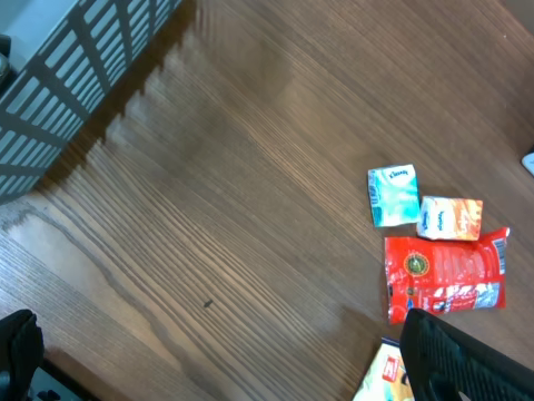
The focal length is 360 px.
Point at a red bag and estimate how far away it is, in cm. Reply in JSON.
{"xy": [445, 274], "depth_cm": 44.6}
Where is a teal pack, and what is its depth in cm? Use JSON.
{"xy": [391, 179], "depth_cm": 43.8}
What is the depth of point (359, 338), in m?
0.465
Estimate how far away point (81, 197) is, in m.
0.420
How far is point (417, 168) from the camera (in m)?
0.472
